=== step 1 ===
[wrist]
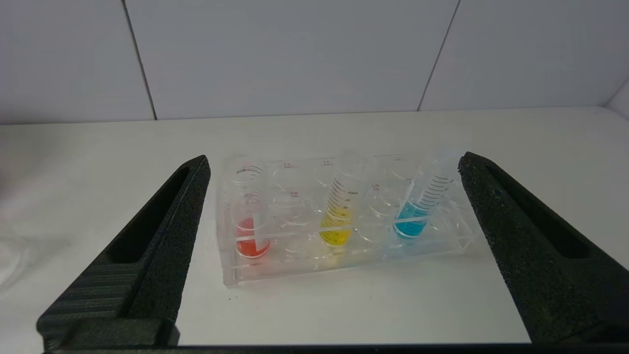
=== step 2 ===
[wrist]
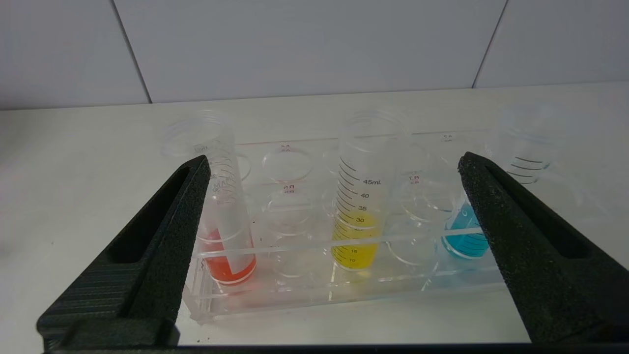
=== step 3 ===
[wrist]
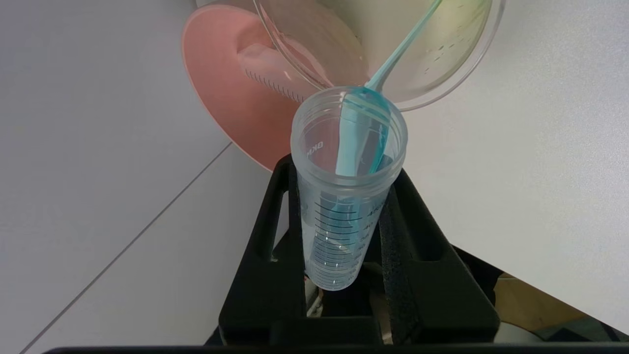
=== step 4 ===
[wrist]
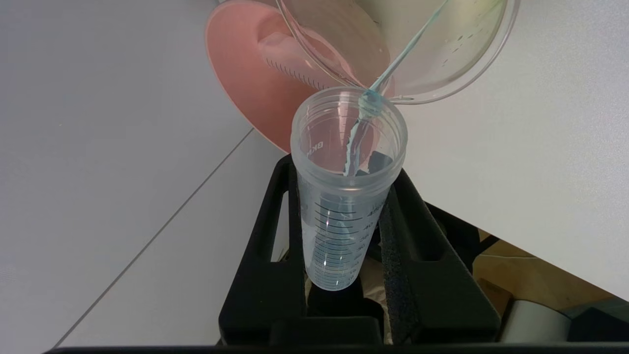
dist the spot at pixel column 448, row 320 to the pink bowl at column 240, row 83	25.3 centimetres.
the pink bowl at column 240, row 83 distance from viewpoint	27.4 centimetres.
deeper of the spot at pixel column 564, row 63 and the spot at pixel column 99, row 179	The spot at pixel column 99, row 179.
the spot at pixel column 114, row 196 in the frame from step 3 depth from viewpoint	31.2 centimetres.
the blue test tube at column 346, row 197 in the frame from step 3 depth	10.0 centimetres.
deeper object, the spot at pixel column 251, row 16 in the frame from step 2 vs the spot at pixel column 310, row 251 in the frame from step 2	The spot at pixel column 251, row 16 in the frame from step 2.
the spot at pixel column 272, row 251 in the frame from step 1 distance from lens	30.3 centimetres.
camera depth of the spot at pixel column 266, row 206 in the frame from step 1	34.2 centimetres.
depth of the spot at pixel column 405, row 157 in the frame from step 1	43.1 centimetres.
